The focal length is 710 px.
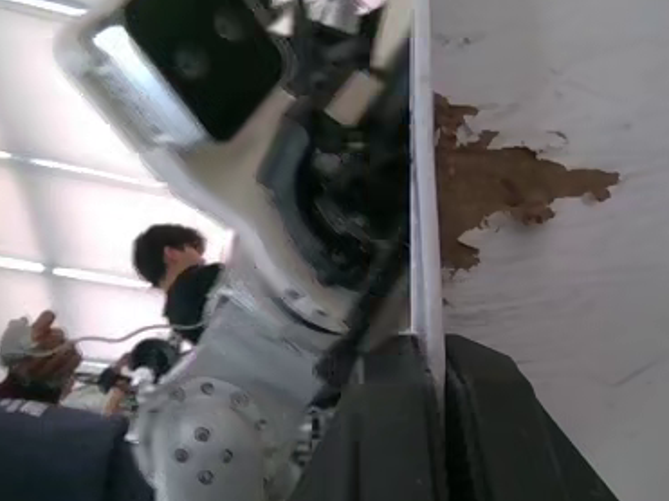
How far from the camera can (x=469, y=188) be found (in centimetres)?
12.7

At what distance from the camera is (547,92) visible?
0.136m

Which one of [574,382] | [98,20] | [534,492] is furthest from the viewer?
[98,20]

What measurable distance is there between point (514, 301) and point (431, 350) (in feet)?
0.131

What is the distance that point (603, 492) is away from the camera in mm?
67

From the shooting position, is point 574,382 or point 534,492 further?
point 574,382

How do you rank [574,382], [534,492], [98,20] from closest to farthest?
[534,492]
[574,382]
[98,20]

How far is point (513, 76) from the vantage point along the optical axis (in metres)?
0.138

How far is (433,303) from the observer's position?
0.094 m

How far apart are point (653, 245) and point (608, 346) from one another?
0.066 ft

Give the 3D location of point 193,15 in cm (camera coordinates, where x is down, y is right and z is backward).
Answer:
(-6.1, -3.6, -19.0)

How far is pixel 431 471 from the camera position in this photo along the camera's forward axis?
66 millimetres

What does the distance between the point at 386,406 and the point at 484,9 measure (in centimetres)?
10.1

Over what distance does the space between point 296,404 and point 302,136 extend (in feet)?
0.392

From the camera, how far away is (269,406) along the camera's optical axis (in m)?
0.272

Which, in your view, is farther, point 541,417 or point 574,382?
point 574,382

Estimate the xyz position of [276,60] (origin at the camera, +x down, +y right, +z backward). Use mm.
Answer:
(-52, -15, -198)

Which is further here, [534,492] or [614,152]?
[614,152]

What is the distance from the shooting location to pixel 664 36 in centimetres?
14.2

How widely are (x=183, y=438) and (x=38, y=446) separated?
76.4 centimetres

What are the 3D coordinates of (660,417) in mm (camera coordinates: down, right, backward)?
(28, 55, -115)

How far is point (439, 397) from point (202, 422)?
0.645 feet

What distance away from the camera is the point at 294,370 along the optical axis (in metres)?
0.267
